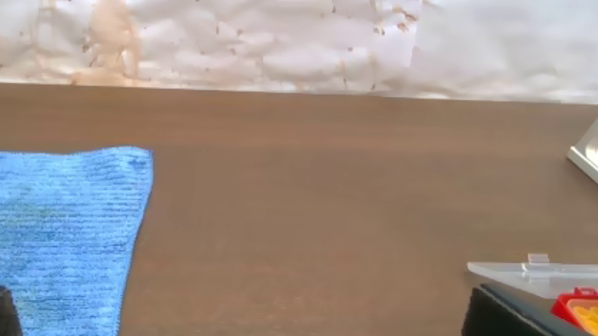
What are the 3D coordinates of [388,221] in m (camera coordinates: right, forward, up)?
(0.075, 0.418, -0.045)

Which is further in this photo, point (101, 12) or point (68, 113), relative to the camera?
point (101, 12)

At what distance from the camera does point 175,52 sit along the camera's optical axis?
1.903ft

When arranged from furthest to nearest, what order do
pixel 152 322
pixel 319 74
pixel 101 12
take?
pixel 319 74, pixel 101 12, pixel 152 322

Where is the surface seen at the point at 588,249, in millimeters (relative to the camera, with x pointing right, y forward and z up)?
(236, 425, -66)

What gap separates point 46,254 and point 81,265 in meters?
0.03

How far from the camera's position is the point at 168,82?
0.60 metres

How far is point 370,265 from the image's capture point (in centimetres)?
36.8

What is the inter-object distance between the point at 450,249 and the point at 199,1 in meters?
0.40

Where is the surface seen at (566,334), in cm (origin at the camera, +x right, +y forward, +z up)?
(4.0, 7.9, -2.5)

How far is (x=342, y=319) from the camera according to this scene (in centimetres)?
31.9

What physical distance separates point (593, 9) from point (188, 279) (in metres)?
0.63

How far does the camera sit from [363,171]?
0.48 m

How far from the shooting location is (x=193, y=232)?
36.6cm

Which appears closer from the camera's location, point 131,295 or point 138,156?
point 131,295

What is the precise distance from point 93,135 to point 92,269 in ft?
0.66

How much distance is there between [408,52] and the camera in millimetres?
631

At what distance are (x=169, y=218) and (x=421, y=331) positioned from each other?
20.3cm

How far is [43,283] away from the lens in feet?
0.96

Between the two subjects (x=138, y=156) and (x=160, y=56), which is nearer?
(x=138, y=156)

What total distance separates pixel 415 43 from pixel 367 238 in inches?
13.16

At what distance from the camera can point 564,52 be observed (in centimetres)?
67.4

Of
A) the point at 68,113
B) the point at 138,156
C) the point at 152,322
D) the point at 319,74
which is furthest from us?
the point at 319,74
